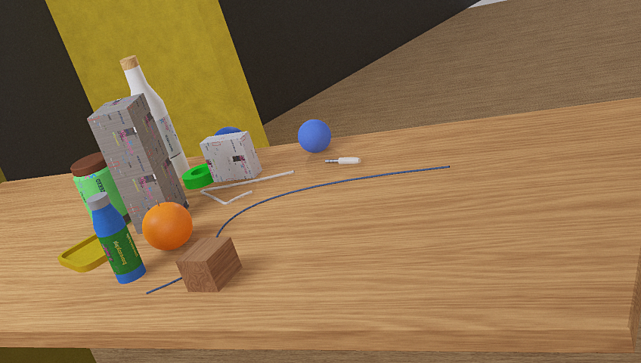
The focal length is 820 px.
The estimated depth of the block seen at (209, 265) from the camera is 1.03 metres.
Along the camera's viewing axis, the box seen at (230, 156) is 1.38 metres out.
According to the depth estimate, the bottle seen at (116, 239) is 1.13 metres from the camera.
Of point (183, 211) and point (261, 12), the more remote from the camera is point (261, 12).
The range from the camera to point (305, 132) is 1.37 metres.
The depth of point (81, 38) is 3.80 metres.
